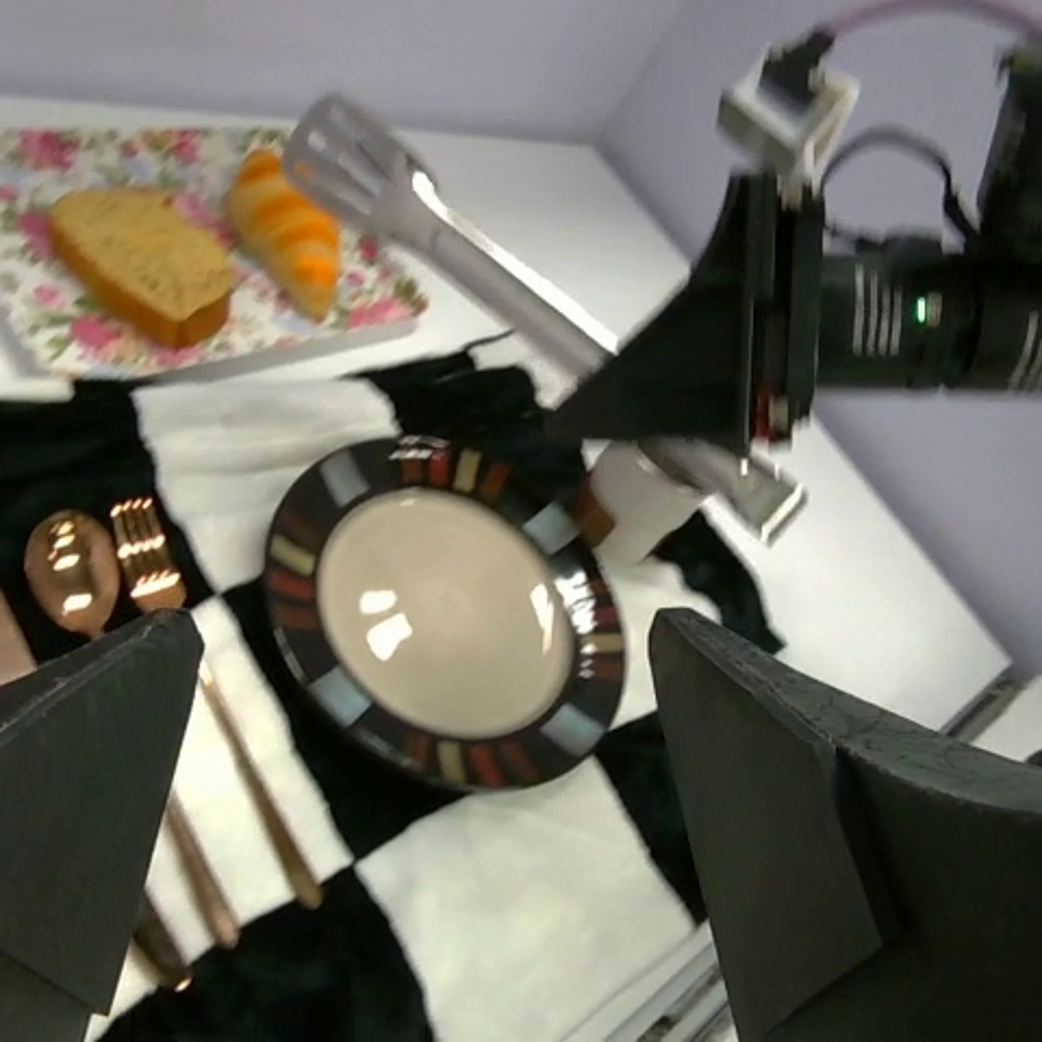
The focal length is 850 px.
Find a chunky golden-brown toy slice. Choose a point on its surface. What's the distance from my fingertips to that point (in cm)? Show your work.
Where the fingertips would meet: pixel (419, 626), depth ≈ 14.9 cm
Chunky golden-brown toy slice: pixel (146, 261), depth ≈ 52.2 cm
Forward = object depth − fingertip depth = 52.2 − 14.9 = 37.3 cm
Right of the fingertips ≈ -18.4 cm
Down from the fingertips ≈ -18.4 cm
Straight-line distance = √(forward² + right² + down²) = √(37.3² + (-18.4)² + (-18.4)²) = 45.5 cm
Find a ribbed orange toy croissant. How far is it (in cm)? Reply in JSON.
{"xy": [289, 229], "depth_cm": 58.2}
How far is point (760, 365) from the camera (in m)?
0.320
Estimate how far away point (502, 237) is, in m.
0.779
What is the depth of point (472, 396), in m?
0.608
